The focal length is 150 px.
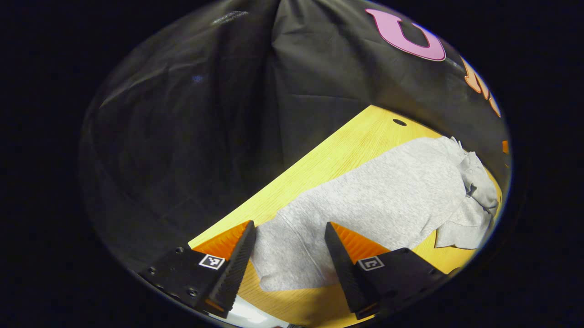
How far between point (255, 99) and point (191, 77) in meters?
0.295

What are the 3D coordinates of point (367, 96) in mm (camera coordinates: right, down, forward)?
(312, -327, 479)

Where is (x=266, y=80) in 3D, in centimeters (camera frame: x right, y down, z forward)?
(-10.3, -39.8, 49.5)

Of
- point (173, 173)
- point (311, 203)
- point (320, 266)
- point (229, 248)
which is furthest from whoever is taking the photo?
point (173, 173)

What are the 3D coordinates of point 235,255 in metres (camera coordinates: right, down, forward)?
(-0.039, 0.070, 0.078)

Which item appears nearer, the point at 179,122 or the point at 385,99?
the point at 179,122

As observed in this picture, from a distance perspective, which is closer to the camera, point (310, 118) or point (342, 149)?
point (342, 149)

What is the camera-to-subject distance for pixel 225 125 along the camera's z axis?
0.415m

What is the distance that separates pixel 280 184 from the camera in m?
0.206

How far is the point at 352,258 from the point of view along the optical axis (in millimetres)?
74

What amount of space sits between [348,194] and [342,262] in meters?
0.112

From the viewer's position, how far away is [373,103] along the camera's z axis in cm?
49.1

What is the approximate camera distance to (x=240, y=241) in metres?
0.099

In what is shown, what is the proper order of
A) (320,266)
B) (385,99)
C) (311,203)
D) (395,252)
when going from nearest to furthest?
(395,252), (320,266), (311,203), (385,99)

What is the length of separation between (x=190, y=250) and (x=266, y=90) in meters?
0.629

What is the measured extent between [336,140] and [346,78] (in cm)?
38.7

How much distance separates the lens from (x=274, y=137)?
28.26 inches

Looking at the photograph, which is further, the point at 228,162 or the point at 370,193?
the point at 228,162

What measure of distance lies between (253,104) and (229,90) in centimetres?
14.3

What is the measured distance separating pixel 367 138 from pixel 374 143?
0.077 feet

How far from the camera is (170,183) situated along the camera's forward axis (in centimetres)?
30.9

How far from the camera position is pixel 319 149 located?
274 millimetres

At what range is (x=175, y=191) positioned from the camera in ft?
1.089
